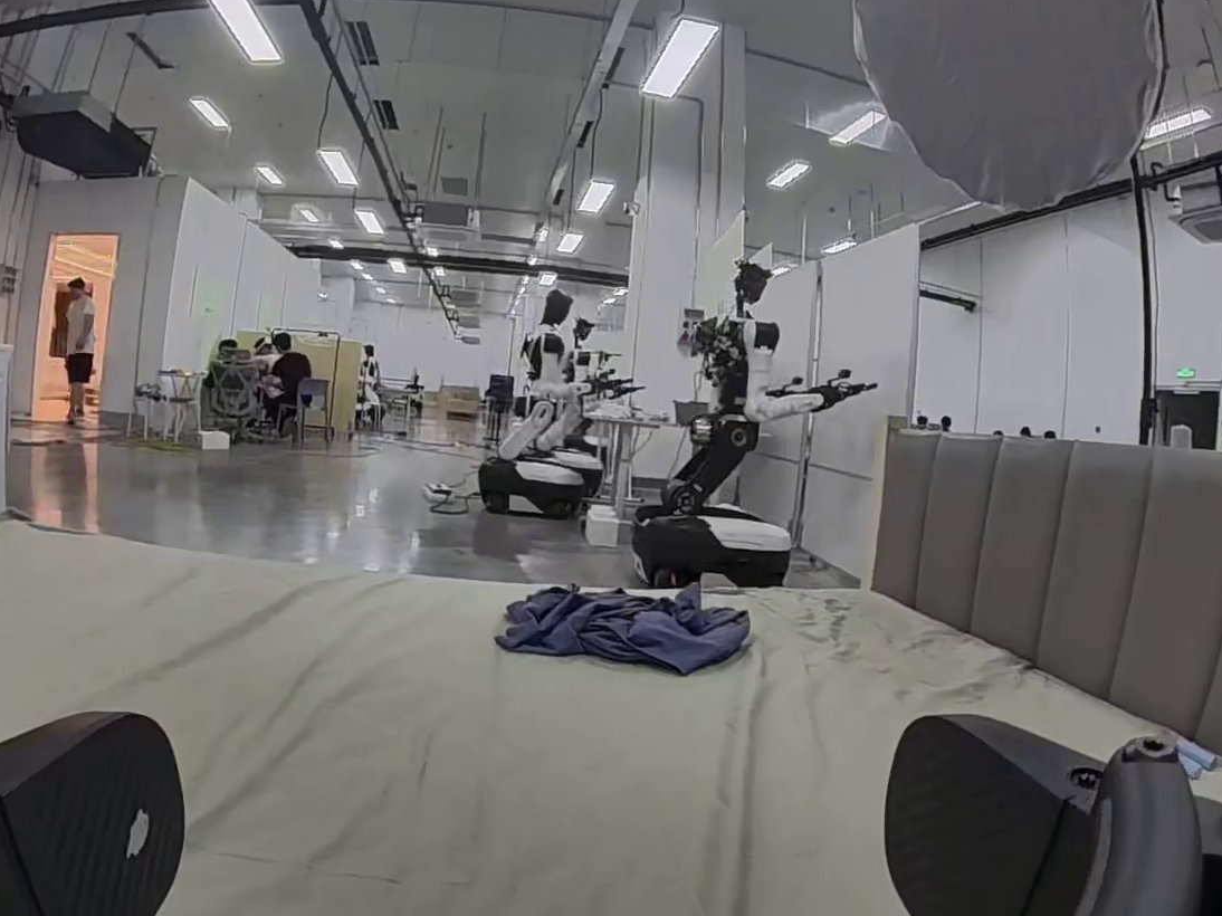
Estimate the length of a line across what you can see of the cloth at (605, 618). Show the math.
True span ≈ 35.0 cm
Edges: (510, 605), (748, 638)
Apparent span = sqrt((748 - 510)^2 + (638 - 605)^2) = 240 px
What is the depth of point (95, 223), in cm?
641.5
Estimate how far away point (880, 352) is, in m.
2.828
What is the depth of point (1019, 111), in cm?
99.9
